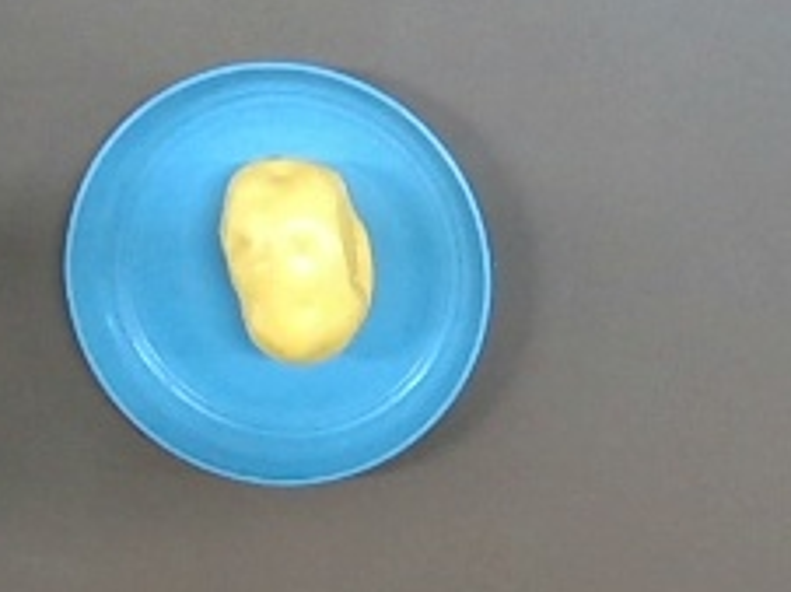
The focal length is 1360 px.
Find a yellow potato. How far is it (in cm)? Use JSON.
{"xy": [295, 239], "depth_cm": 58.9}
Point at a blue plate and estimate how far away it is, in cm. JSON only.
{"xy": [169, 352], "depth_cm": 65.0}
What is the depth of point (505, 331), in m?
0.644
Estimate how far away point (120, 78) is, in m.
0.631
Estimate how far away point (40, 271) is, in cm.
65.4
